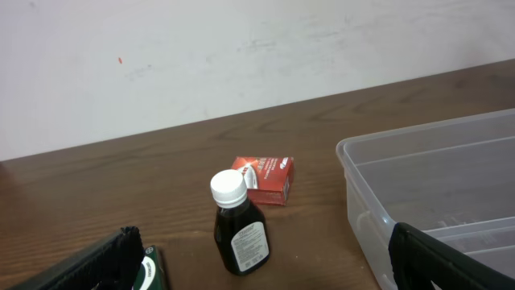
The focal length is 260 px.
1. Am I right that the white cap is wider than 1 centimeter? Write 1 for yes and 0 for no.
1
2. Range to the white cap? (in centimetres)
22.2
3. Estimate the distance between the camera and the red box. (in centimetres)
35.1
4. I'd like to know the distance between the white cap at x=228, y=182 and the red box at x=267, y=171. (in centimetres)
13.4
